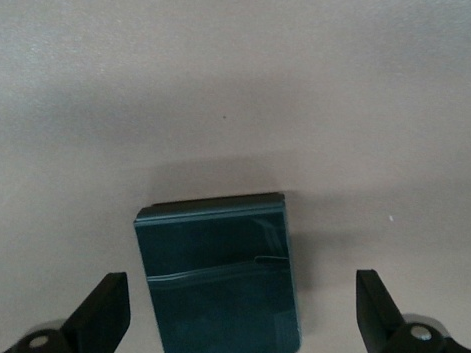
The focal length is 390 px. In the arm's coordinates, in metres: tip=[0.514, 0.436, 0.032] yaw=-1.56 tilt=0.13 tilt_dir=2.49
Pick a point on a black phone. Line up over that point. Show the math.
Black phone: at (218, 275)
Where the gripper would land: (247, 258)
Gap right in the image ≈ -0.014 m
Gap up in the image ≈ -0.010 m
Image right, in the arm's axes = (cos(yaw), sin(yaw)) = (cos(-1.56), sin(-1.56)) = (0.011, -1.000)
Image up, in the arm's axes = (-sin(yaw), cos(yaw)) = (1.000, 0.011)
Move = gap right × image right + gap up × image up = -0.014 × (0.011, -1.000) + (-0.010) × (1.000, 0.011) = (-0.010, 0.014) m
New position = tip + move = (0.514, 0.436) + (-0.010, 0.014) = (0.504, 0.450) m
Distance to move = √((-0.010)² + 0.014²) = 0.017 m
Lined up to begin with (within 0.02 m)? 0.017 < 0.02, so yes
